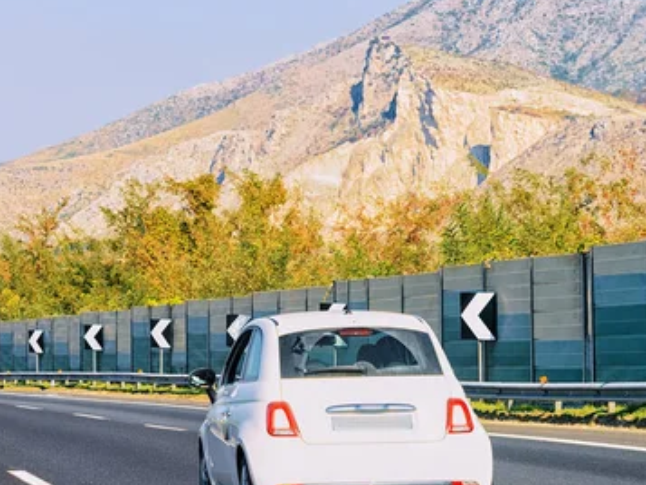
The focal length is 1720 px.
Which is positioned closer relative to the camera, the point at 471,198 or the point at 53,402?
the point at 53,402

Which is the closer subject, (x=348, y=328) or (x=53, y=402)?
(x=348, y=328)

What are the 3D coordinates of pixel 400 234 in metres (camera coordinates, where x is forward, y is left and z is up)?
(78.02, -3.50, 0.37)

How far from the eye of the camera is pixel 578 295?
3024 centimetres

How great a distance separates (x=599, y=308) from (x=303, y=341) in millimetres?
18442

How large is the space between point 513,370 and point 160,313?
2606cm

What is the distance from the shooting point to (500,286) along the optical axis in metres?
33.1

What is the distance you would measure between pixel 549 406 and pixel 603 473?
14.2 meters

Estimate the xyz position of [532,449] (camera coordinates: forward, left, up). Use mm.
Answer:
(21299, -2566, -2537)

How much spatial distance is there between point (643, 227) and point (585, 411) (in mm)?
27043

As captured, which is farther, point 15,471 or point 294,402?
point 15,471

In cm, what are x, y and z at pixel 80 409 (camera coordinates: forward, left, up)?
(3703, 523, -361)

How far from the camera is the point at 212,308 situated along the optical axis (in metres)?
51.5

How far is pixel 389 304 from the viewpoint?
38.7m

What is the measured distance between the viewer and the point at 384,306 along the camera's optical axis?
128 feet

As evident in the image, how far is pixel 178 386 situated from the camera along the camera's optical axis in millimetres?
50608

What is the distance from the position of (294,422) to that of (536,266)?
2128 centimetres

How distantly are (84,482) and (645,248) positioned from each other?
14283mm

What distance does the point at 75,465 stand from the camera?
18.5 meters

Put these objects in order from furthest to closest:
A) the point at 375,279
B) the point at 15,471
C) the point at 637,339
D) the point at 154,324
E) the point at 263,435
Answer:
the point at 154,324
the point at 375,279
the point at 637,339
the point at 15,471
the point at 263,435

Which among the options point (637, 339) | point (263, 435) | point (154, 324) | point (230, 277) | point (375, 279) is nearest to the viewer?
point (263, 435)

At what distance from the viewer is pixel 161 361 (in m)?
54.8

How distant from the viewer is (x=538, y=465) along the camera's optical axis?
18.5m
